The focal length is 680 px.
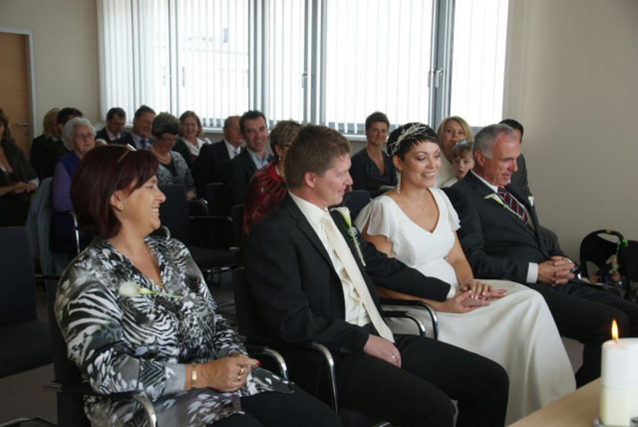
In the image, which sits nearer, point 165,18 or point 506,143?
point 506,143

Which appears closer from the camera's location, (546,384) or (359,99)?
(546,384)

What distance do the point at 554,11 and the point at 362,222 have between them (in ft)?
12.0

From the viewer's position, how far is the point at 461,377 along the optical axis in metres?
2.21

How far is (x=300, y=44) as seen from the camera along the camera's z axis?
24.9 ft

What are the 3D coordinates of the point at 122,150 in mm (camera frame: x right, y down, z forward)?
(-545, -174, 1884)

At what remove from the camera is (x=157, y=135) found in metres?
5.52

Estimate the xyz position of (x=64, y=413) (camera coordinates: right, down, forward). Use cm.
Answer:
(-67, 52, 179)

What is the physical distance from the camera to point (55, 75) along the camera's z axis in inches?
385

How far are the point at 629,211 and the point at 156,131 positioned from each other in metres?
3.75

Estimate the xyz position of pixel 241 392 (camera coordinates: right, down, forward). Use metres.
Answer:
(-0.21, 0.48, 1.83)

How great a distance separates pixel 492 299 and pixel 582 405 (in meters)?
0.97

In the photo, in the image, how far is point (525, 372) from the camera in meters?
2.46

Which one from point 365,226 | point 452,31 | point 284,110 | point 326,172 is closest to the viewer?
point 326,172

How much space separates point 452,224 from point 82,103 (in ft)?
27.9

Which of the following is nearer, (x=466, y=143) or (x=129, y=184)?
(x=129, y=184)

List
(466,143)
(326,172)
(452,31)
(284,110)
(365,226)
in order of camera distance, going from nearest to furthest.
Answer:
(326,172) < (365,226) < (466,143) < (452,31) < (284,110)

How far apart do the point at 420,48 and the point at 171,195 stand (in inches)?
128

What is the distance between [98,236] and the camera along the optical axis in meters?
1.87

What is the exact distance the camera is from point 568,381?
2.52 m

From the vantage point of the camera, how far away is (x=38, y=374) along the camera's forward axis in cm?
360

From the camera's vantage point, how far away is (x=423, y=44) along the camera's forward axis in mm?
6445

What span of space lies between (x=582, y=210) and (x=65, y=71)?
7.57m
